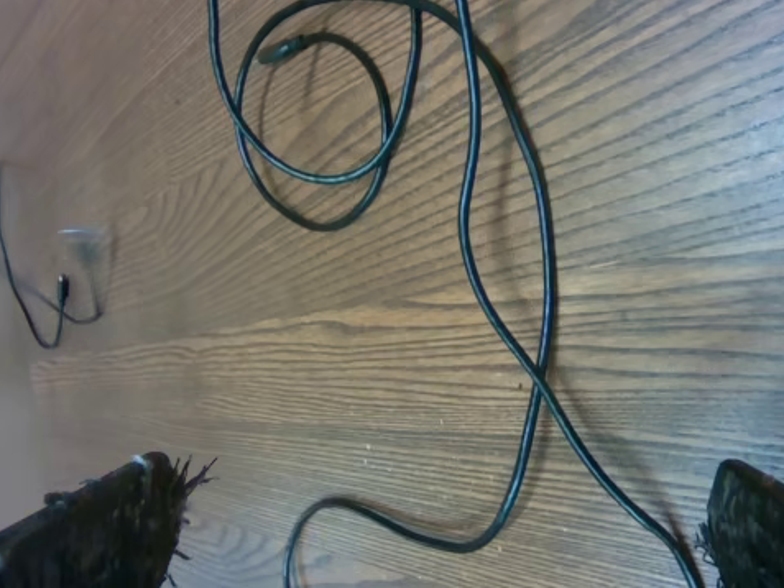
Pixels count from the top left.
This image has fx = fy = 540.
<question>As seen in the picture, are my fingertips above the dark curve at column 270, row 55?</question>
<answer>No.</answer>
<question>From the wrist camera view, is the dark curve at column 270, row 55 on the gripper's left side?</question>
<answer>Yes.</answer>
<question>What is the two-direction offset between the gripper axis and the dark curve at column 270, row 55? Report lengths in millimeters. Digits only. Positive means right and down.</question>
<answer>[-116, -67]</answer>
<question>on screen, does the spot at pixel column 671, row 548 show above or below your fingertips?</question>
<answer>Below.</answer>
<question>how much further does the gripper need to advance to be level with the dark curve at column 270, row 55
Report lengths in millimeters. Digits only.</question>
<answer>289</answer>
